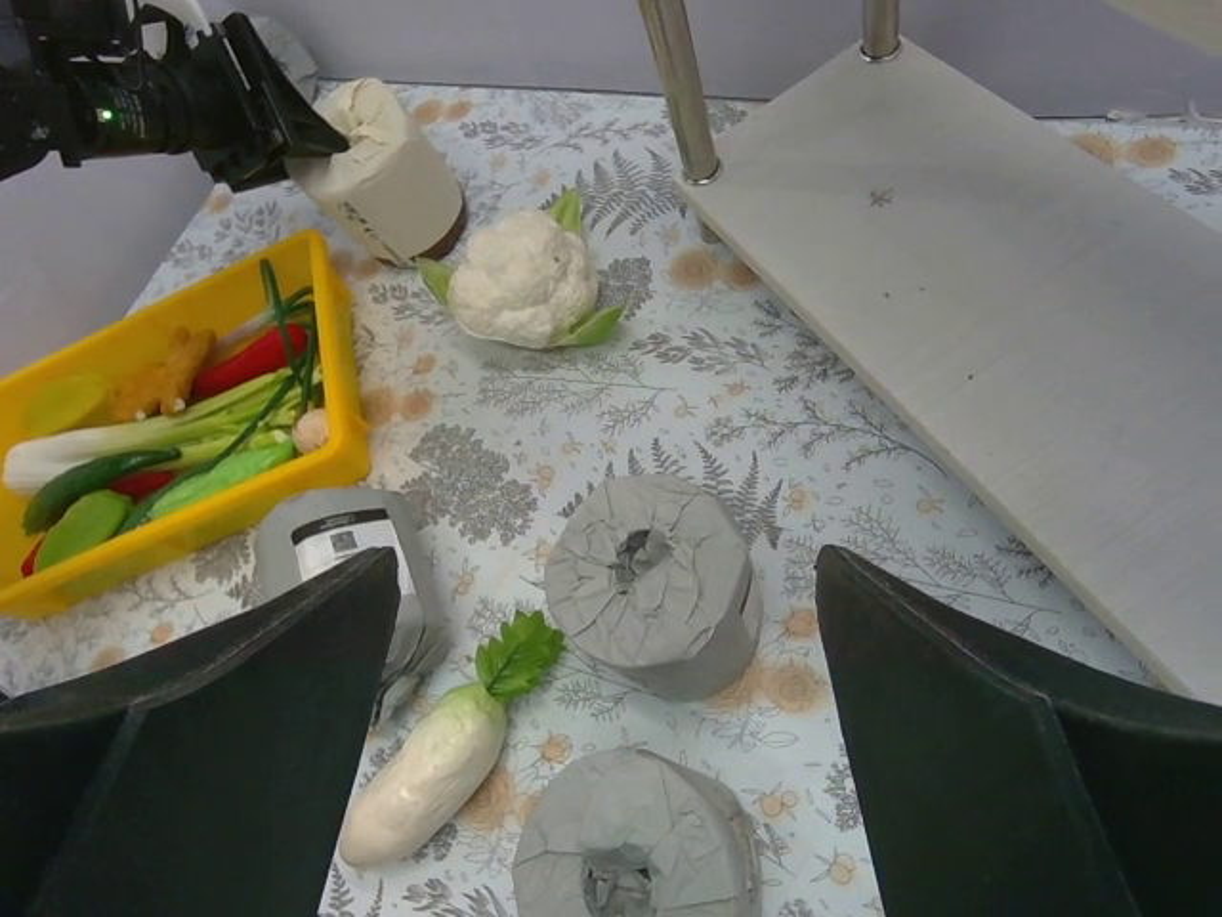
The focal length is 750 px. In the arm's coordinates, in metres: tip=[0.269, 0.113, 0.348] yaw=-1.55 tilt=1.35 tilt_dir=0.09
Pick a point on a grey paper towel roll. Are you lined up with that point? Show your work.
Grey paper towel roll: at (652, 591)
Spot straight below the gripper: (779, 750)
Gap right in the picture ≈ -0.046 m
Gap up in the picture ≈ 0.065 m
Picture right, in the arm's axes = (cos(yaw), sin(yaw)) = (cos(-1.55), sin(-1.55)) = (0.021, -1.000)
Picture up, in the arm's axes = (-sin(yaw), cos(yaw)) = (1.000, 0.021)
Move = gap right * picture right + gap up * picture up = -0.046 * (0.021, -1.000) + 0.065 * (1.000, 0.021) = (0.064, 0.047) m
Goal = tip + move = (0.269, 0.113) + (0.064, 0.047) = (0.333, 0.160) m
Length of the move = sqrt(0.064^2 + 0.047^2) = 0.079 m
Lined up (within 0.02 m)? 0.079 >= 0.02, so no
